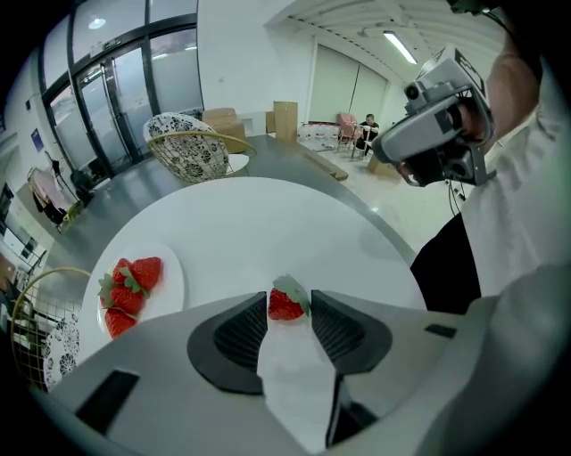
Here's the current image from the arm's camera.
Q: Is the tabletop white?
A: Yes, the tabletop is white.
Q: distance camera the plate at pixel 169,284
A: about 107 mm
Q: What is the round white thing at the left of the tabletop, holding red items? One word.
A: Plate
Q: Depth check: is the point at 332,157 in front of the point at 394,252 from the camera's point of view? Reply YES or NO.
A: NO
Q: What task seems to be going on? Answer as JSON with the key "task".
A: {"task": "picking up a strawberry with a gripper"}
